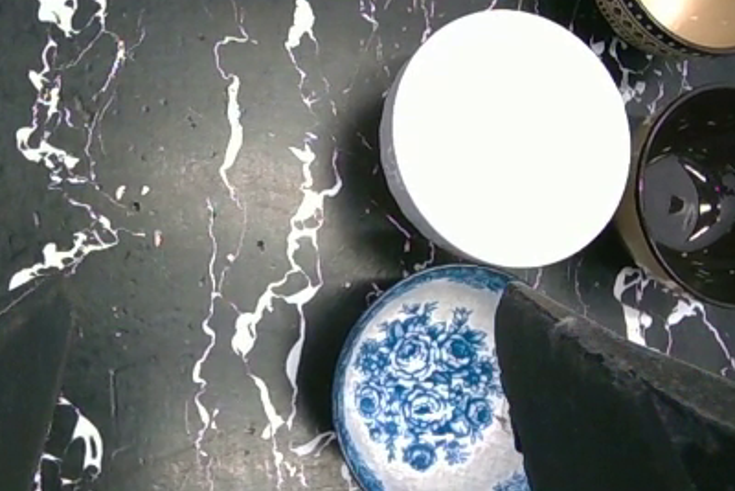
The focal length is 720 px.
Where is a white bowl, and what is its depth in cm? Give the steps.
Location: (508, 148)
Edge pixels: (505, 11), (505, 265)
Span in pixels = 265 - 11 = 254 px
Physical span ≈ 11.4 cm
Depth = focal length · physical span / span in pixels = 720 · 11.4 / 254 = 32.3 cm
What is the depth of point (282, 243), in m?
0.363
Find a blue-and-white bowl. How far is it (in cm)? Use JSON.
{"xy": [421, 412], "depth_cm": 35.8}
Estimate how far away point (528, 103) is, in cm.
32.7
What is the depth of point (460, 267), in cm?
32.0
